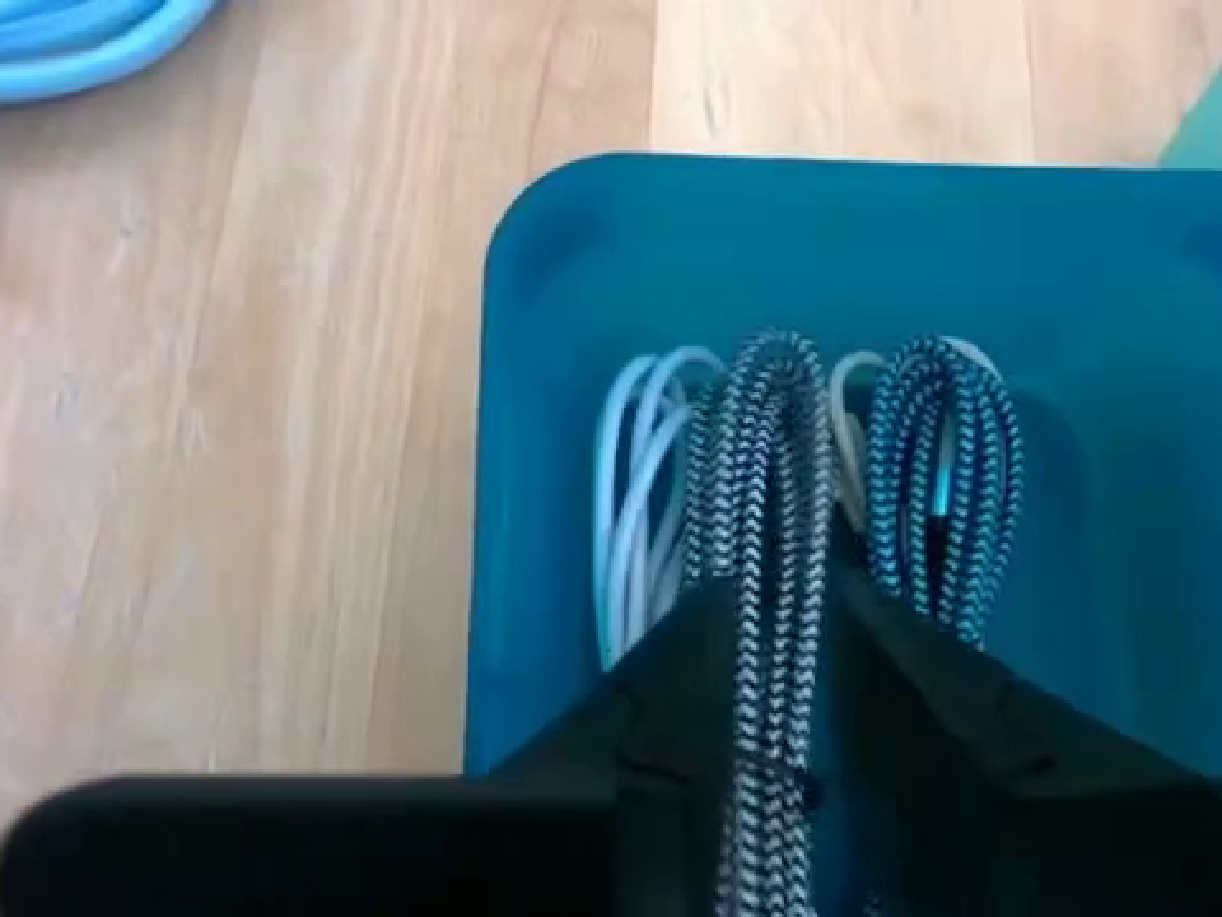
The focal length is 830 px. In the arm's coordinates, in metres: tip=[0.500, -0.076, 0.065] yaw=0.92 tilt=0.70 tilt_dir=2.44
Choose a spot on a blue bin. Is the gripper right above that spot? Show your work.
Blue bin: at (1151, 334)
Going straight down, the gripper lands at: (759, 626)
Error right in the image ≈ 0.075 m
Error up in the image ≈ 0.056 m
Image right, in the arm's axes = (cos(yaw), sin(yaw)) = (cos(0.92), sin(0.92)) = (0.606, 0.796)
Image up, in the arm's axes = (-sin(yaw), cos(yaw)) = (-0.796, 0.606)
Move = error right × image right + error up × image up = 0.075 × (0.606, 0.796) + 0.056 × (-0.796, 0.606) = (0.001, 0.094) m
New position = tip + move = (0.500, -0.076) + (0.001, 0.094) = (0.501, 0.018) m
Distance to move = √(0.001² + 0.094²) = 0.094 m
Lined up (within 0.02 m)? 0.094 ≥ 0.02, so no
